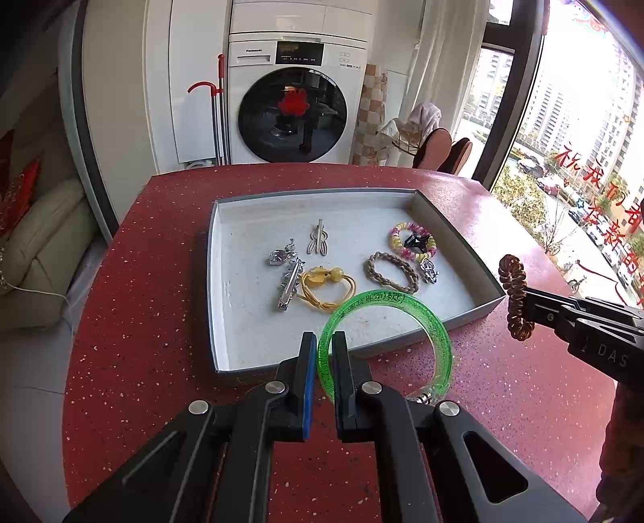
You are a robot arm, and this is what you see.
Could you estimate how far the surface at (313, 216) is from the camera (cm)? 31.8
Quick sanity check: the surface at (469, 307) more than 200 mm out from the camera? yes
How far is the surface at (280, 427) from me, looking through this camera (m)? 0.063
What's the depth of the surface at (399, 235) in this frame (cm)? 31.5
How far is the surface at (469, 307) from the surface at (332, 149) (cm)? 113.2
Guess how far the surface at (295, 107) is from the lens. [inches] 35.8
